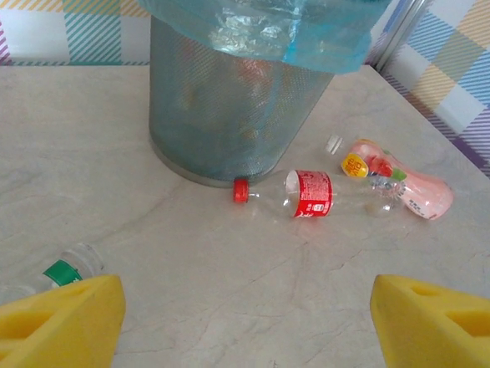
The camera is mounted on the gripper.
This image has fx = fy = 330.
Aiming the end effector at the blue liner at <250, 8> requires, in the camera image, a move up.
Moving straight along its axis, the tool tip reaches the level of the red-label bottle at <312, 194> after 30 cm.
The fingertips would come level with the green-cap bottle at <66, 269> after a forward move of 16 cm.
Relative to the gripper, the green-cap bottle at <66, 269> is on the left.
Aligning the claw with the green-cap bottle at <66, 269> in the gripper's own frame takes 16 cm to the left and 14 cm down.
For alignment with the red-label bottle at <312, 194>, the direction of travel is right.
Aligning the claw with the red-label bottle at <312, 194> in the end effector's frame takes 9 cm to the right and 15 cm down.
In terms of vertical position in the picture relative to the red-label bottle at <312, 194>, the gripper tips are further down.
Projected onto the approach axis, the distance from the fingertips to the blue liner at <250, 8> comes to 21 cm.
